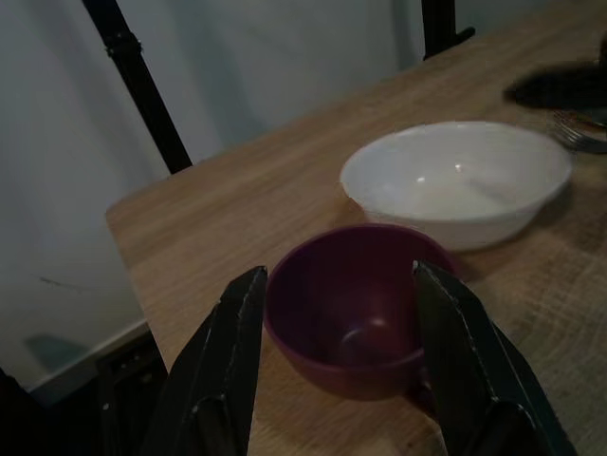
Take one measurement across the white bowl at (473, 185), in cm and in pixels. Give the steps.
Physical size ≈ 15.5 cm
Endpoints: (346, 190), (565, 182)
Size in the image = √((565 - 346)² + (190 - 182)²) = 219 px
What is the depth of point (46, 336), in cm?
99.6
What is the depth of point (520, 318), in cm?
23.4
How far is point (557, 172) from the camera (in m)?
0.28
